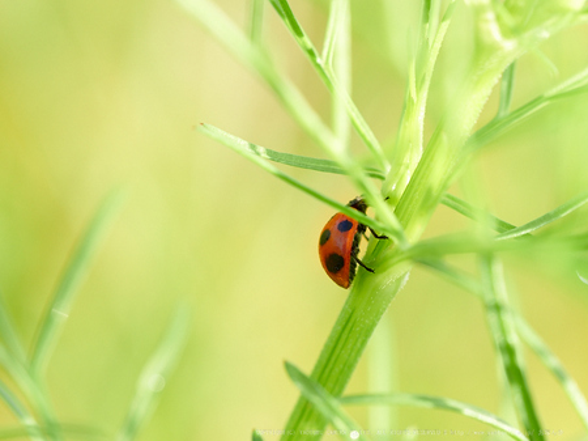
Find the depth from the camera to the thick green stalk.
about 0.066 meters

